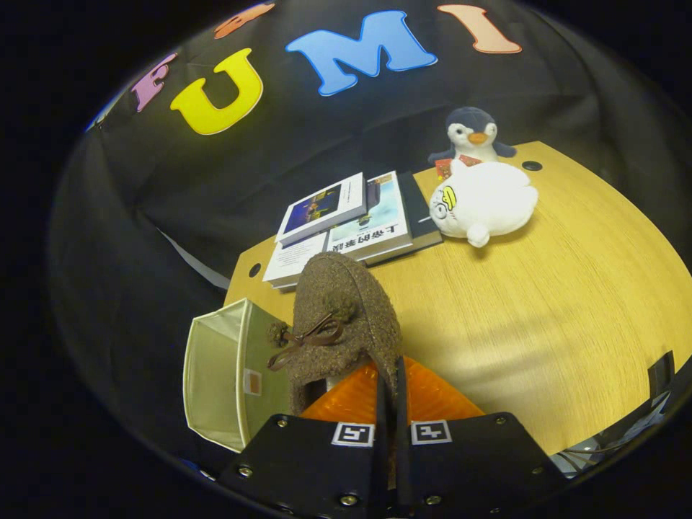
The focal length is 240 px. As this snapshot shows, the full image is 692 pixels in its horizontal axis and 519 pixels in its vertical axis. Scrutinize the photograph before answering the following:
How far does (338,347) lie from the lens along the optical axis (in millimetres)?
138

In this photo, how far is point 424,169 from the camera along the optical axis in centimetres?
68.1

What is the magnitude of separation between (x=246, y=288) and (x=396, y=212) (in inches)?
20.92

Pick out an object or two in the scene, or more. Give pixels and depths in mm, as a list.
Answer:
- wooden table (559, 303): 235 mm
- grey penguin toy (471, 132): 332 mm
- white plush toy (483, 202): 319 mm
- brown woolly shoe (345, 324): 148 mm

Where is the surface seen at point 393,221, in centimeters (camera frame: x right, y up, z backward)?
(8.5, 8.1, -42.6)

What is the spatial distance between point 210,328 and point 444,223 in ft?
1.68

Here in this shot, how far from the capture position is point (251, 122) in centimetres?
56.6

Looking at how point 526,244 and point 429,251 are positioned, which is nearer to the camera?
point 526,244

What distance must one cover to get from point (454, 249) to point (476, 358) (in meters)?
0.23

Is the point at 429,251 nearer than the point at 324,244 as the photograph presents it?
Yes

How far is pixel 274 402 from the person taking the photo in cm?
25.8

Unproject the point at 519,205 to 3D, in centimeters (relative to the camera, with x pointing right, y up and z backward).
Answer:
(26.9, 10.4, -29.3)

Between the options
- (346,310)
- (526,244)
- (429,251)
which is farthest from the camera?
(429,251)

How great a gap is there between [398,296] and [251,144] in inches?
26.59

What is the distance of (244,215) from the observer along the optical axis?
0.83 meters

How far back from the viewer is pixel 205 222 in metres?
0.84

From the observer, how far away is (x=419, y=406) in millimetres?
80

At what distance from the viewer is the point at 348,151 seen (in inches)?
25.70
